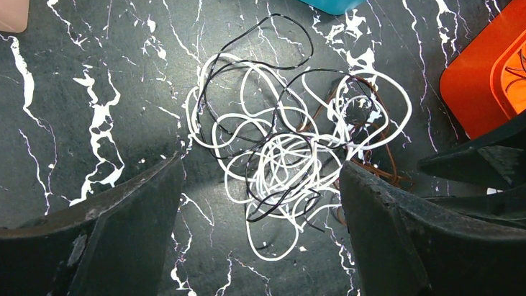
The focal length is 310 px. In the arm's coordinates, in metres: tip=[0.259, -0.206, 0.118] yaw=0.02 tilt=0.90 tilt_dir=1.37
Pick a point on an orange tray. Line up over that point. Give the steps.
Orange tray: at (483, 105)
Going straight down, the gripper lands at: (226, 147)
Error right in the image ≈ 0.214 m
Error up in the image ≈ 0.036 m
Image right, in the arm's axes = (cos(yaw), sin(yaw)) = (cos(0.02), sin(0.02)) = (1.000, 0.020)
Image up, in the arm's axes = (-sin(yaw), cos(yaw)) = (-0.020, 1.000)
Move = error right * image right + error up * image up = 0.214 * (1.000, 0.020) + 0.036 * (-0.020, 1.000) = (0.213, 0.040) m
Target = tip + move = (0.259, -0.206) + (0.213, 0.040) = (0.472, -0.166) m
Distance to move = sqrt(0.213^2 + 0.040^2) = 0.217 m
Already lined up (within 0.02 m)? 0.217 >= 0.02, so no
